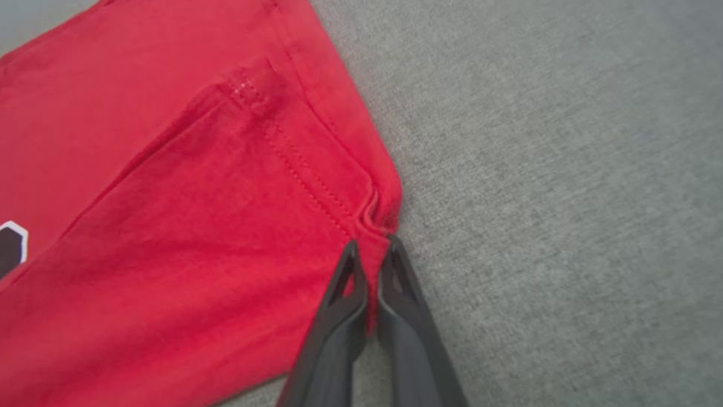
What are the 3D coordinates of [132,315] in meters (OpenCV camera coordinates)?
(-0.070, 0.034, 0.111)

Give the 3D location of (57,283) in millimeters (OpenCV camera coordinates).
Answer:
(-102, 27, 121)

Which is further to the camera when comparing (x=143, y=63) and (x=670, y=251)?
(x=143, y=63)

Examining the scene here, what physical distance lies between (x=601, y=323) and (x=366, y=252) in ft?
0.193

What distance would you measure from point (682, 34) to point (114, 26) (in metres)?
0.234

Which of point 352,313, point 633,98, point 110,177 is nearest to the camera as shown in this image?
point 352,313

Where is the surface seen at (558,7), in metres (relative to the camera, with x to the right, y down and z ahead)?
(0.064, -0.064, 0.118)

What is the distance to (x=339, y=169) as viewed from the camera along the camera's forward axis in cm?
11.4

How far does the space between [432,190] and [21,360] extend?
14.2 centimetres

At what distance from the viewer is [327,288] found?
84 mm

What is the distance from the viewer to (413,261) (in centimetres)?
10.0

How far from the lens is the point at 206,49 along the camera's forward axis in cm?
15.8

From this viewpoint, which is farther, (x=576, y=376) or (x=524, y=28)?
(x=524, y=28)

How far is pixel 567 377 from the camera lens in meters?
0.082

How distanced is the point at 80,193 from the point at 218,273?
3.16 inches

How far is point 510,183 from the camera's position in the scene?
100 mm

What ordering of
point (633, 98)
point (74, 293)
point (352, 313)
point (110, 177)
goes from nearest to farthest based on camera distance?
point (352, 313), point (633, 98), point (74, 293), point (110, 177)

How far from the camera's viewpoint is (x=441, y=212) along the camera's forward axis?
4.04 inches

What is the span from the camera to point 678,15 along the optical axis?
10.5 centimetres

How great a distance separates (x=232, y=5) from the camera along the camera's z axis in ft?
0.542

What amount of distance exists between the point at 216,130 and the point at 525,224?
100 millimetres

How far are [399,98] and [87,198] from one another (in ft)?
0.411

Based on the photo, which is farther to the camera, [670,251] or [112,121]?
[112,121]
